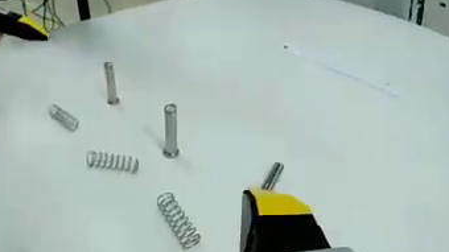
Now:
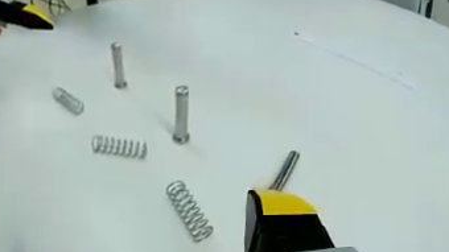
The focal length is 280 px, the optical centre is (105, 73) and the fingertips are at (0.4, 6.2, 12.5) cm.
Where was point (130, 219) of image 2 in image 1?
[123, 230]
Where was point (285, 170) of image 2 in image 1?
[269, 180]
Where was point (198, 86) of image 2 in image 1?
[189, 100]
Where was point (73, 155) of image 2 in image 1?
[68, 169]
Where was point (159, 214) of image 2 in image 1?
[150, 225]
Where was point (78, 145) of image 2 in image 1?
[73, 160]
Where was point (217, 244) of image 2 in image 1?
out of view
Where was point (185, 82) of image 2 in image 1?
[174, 99]
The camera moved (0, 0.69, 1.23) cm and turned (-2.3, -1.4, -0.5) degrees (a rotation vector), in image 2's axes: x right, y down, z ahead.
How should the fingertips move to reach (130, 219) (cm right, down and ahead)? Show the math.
In image 1: (123, 230)
Lens distortion: too large to triangulate
Depth by eye ≈ 19.0 cm
Right of the camera ≈ 1.9 cm
Down from the camera ≈ 11.1 cm
Offset = (right, down, depth) - fingertips = (1.9, 11.1, 19.0) - (0.4, 6.2, 12.5) = (1.5, 4.9, 6.5) cm
Between the fingers? no
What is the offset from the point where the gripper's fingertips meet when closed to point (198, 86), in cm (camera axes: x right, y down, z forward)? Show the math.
In image 1: (189, 100)
Lens distortion: small
With the camera's turn undone = (189, 100) rotated by (2.3, 1.4, 0.5) degrees = (196, 90)
Disparity in y = 90 - 86 = 4 px, too small to triangulate
Depth by eye ≈ 34.0 cm
Right of the camera ≈ 11.8 cm
Down from the camera ≈ 1.7 cm
Offset = (right, down, depth) - fingertips = (11.8, 1.7, 34.0) - (0.4, 6.2, 12.5) = (11.4, -4.5, 21.5) cm
Between the fingers? no
